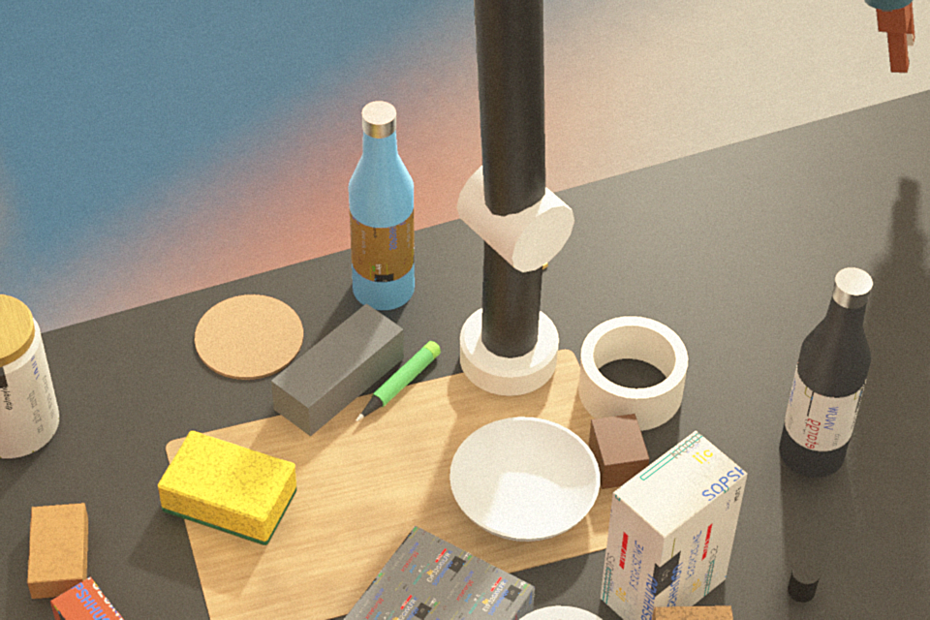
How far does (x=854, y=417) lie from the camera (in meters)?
1.70

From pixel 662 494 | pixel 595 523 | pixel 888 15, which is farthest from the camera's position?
pixel 888 15

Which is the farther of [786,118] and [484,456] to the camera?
[786,118]

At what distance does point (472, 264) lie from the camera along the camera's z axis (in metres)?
1.91

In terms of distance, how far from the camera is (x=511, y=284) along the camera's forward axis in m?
1.71

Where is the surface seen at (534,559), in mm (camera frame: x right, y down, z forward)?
(60, 216, 1683)

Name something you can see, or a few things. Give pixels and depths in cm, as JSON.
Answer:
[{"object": "sponge", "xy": [228, 487], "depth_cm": 168.0}, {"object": "bottle", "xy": [828, 382], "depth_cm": 164.6}]

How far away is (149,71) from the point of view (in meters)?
3.37

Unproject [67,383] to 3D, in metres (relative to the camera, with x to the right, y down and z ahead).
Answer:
(-0.370, 0.068, 1.806)

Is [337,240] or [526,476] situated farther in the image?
[337,240]

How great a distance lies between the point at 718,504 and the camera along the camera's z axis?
1553 millimetres

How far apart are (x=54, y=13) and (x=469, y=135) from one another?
0.80m

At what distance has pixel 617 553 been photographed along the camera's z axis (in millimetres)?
1591

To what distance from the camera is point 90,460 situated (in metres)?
1.75

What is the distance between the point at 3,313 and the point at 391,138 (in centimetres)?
37.1

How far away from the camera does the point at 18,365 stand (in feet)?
5.45

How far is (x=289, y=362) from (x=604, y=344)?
0.30 m

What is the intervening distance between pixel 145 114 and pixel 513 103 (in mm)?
1861
